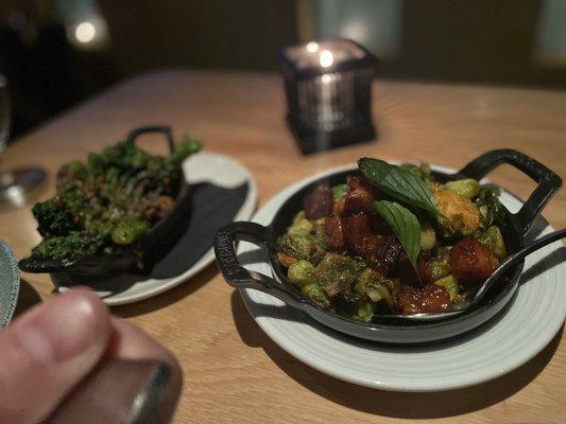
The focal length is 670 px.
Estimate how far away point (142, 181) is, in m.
0.52
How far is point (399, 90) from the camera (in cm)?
73.9
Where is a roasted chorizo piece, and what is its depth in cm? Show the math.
Position in the image: (472, 261)
Endpoints: (452, 247), (490, 275)
Span in pixels = √((490 − 452)² + (275 − 247)²) = 47 px
Real span ≈ 2.6 cm
Depth = focal length × real span ÷ span in pixels = 670 × 2.6 ÷ 47 = 37.1 cm
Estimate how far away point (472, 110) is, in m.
0.67
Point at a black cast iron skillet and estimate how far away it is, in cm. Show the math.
Position in the image: (383, 324)
Endpoints: (227, 280), (527, 232)
Span in pixels = √((527 − 227)² + (280 − 232)²) = 304 px
Real span ≈ 17.7 cm
Depth = focal length × real span ÷ span in pixels = 670 × 17.7 ÷ 304 = 39.0 cm
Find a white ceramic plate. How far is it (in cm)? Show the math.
Position in the image: (195, 175)
Endpoints: (132, 302), (238, 162)
Span in pixels = √((238 − 132)² + (302 − 162)²) = 176 px
Real span ≈ 15.4 cm
Depth = focal length × real span ÷ span in pixels = 670 × 15.4 ÷ 176 = 58.6 cm
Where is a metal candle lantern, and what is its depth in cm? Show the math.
Position in the image: (329, 93)
Endpoints: (326, 41), (331, 147)
Span in pixels = √((331 − 326)² + (147 − 41)²) = 106 px
Real span ≈ 9.8 cm
Depth = focal length × real span ÷ span in pixels = 670 × 9.8 ÷ 106 = 61.9 cm
